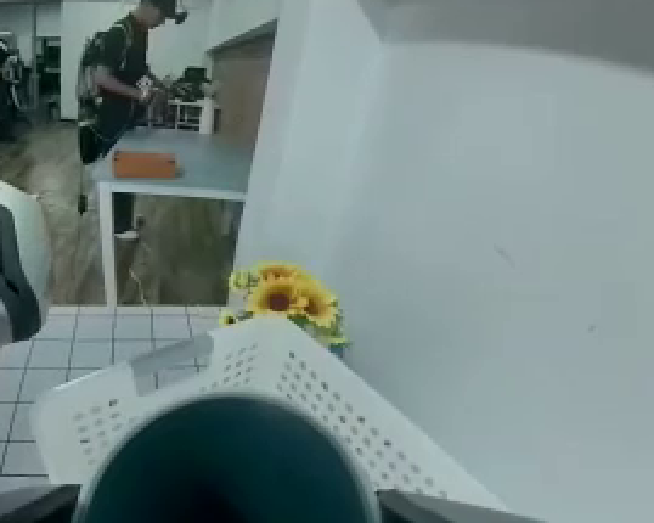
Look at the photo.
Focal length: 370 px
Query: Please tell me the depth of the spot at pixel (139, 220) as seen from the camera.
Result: 268 cm.
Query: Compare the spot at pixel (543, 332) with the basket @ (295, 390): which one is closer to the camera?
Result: The basket @ (295, 390).
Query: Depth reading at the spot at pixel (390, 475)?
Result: 33 cm.
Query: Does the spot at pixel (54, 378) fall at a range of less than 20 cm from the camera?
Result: No.
